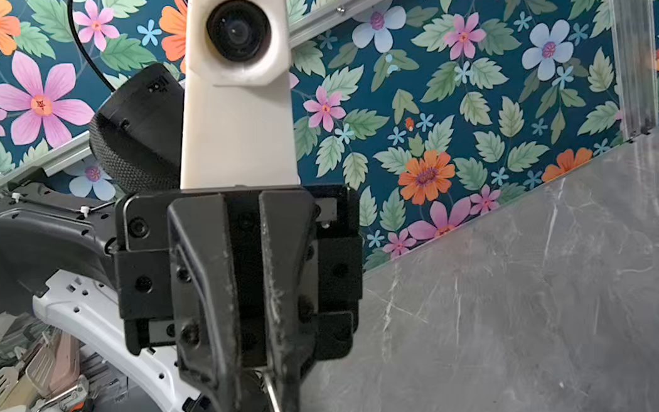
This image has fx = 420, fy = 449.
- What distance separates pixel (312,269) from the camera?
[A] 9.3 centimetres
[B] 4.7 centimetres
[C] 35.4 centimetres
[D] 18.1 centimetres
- D
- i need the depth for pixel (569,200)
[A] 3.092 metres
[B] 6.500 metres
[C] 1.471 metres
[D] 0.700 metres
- D
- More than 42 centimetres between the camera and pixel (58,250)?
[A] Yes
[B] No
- B
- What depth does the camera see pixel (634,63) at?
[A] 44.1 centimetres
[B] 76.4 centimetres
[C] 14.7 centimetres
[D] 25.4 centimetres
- B
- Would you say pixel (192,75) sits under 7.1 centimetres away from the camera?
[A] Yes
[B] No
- B
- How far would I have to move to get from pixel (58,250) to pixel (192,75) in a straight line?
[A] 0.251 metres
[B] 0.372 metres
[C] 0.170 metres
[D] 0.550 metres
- A
